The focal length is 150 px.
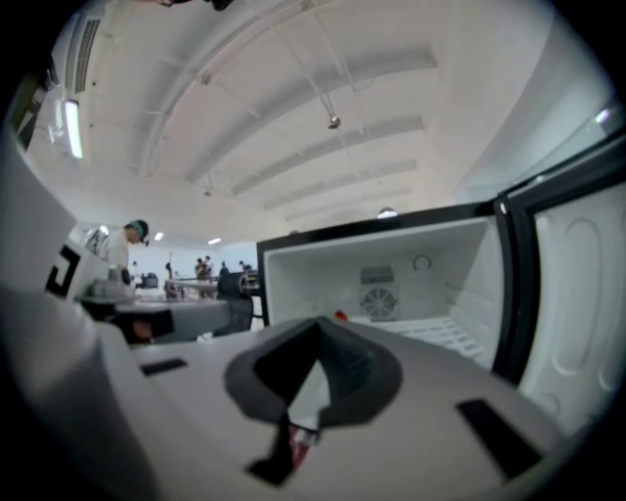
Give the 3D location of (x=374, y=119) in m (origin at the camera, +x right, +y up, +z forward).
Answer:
(1.143, 2.519, 2.279)

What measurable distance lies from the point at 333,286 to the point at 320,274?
0.169 feet

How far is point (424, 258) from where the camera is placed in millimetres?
325

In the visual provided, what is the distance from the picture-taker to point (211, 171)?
2825 millimetres

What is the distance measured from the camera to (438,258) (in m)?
0.302

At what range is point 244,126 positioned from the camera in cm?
203.5

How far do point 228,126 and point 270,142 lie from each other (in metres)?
0.868

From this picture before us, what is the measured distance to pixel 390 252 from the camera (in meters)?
0.345

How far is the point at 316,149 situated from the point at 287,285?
137.58 inches

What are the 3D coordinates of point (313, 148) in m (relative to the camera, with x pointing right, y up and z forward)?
(-0.067, 2.190, 2.924)

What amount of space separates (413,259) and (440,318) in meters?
0.165

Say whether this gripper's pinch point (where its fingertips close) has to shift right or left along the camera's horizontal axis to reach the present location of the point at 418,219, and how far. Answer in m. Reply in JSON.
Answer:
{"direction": "right", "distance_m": 0.139}

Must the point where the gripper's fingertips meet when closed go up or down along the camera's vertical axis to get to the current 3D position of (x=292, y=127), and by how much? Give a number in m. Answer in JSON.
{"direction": "up", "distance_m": 2.289}

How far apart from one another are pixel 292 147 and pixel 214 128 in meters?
1.593

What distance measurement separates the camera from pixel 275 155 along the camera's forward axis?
2.919 meters

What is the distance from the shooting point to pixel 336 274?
421 millimetres

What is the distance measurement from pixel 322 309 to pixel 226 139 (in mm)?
3315

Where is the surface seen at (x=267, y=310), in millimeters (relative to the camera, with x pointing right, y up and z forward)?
(-94, -123, 262)

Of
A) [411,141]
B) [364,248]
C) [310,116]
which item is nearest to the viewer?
[364,248]

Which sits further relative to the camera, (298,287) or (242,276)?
(242,276)

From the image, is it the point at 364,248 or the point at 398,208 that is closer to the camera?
the point at 364,248

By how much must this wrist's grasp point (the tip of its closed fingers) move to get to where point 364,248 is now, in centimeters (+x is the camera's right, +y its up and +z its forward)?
(9.3, 5.1, 15.0)

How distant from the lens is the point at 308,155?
10.039ft

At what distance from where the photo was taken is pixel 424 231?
16.5 centimetres

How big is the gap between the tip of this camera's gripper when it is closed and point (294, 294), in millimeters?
227

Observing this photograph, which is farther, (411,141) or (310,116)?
(411,141)

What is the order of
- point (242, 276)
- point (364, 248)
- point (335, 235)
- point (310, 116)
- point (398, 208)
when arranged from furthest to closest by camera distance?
1. point (398, 208)
2. point (310, 116)
3. point (242, 276)
4. point (364, 248)
5. point (335, 235)
